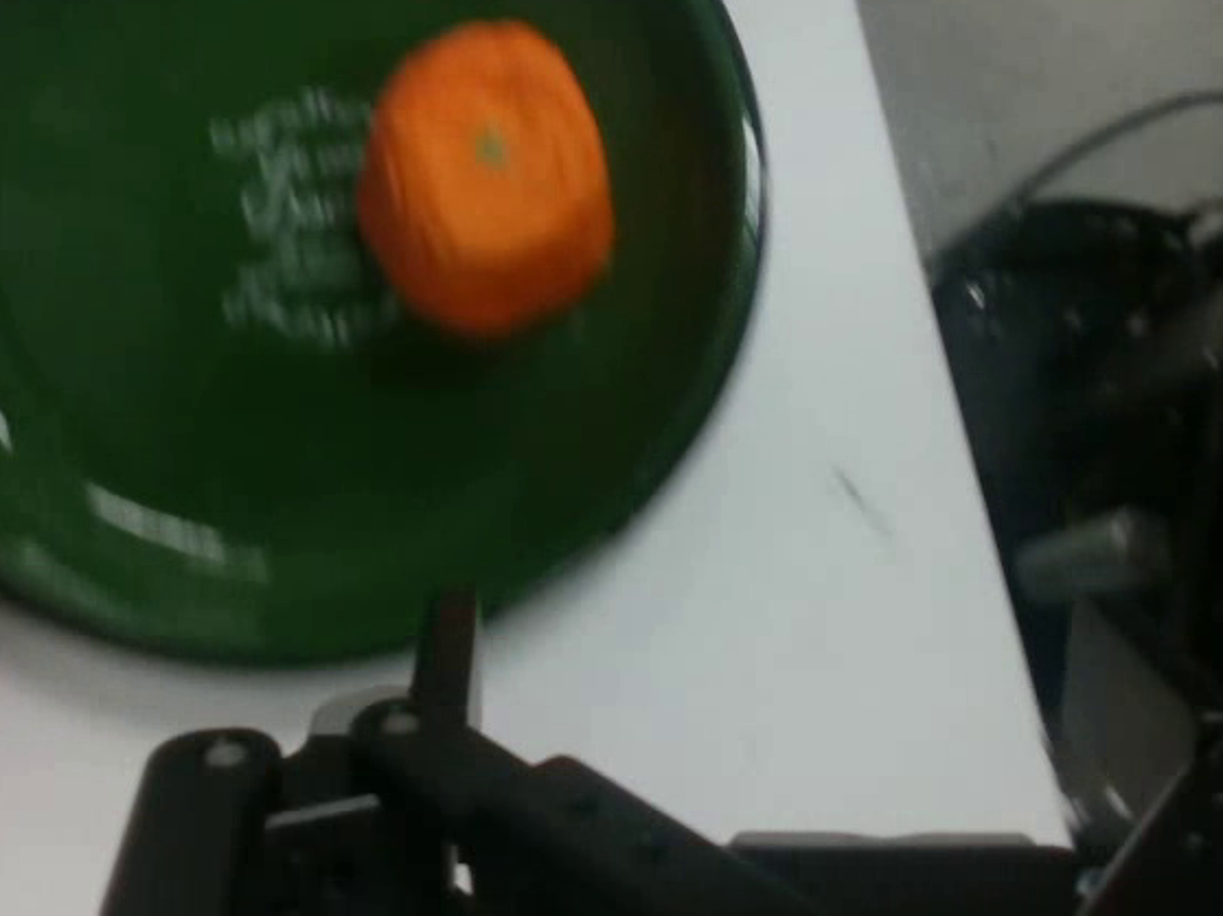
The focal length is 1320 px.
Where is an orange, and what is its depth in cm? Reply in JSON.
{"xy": [485, 176], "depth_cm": 30.4}
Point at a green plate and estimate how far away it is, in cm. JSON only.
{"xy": [42, 415], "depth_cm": 30.9}
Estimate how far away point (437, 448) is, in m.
0.33
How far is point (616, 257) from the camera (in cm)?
34.2
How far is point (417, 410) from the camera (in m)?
0.33
